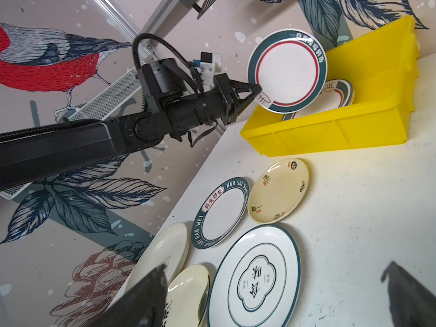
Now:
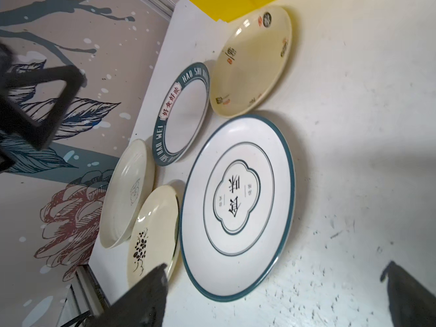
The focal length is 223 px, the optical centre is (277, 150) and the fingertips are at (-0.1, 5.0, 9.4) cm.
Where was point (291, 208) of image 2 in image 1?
[295, 297]
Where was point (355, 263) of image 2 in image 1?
out of view
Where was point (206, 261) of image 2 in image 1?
out of view
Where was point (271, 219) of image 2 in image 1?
[280, 303]
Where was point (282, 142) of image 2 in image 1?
[295, 249]
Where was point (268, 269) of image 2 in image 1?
out of view
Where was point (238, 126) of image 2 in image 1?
[266, 231]
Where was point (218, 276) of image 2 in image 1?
out of view
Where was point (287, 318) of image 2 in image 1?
out of view
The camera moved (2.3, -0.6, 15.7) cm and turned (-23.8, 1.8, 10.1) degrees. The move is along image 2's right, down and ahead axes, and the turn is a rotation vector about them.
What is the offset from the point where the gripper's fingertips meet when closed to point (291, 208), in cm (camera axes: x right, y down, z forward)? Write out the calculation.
Same point in image 1: (295, 297)
Lens distortion: small, but non-square pixels can throw off triangulation
Depth by eye ≈ 18.4 cm
Right of the camera ≈ 1.1 cm
Down from the camera ≈ 4.5 cm
From the fingertips = (right, down, depth) − fingertips = (1.1, 4.5, 18.4) − (-0.1, 5.0, 9.4) = (1.2, -0.5, 9.0) cm
Would the fingertips close on that exact spot? no
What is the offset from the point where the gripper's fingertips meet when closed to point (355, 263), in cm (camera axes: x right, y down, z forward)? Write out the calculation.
Same point in image 1: out of view, so can't triangulate
Depth by eye ≈ 15.7 cm
Right of the camera ≈ 5.5 cm
Down from the camera ≈ 7.5 cm
From the fingertips = (right, down, depth) − fingertips = (5.5, 7.5, 15.7) − (-0.1, 5.0, 9.4) = (5.6, 2.5, 6.3) cm
Would the fingertips close on that exact spot? no
